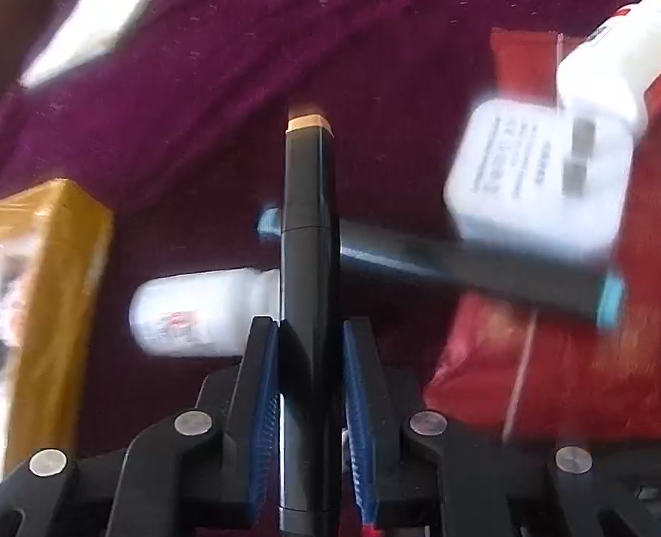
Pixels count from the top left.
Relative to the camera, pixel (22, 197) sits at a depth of 25.1 centimetres.
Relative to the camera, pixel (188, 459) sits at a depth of 7.1 centimetres.
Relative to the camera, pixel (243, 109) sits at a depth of 24.7 centimetres.
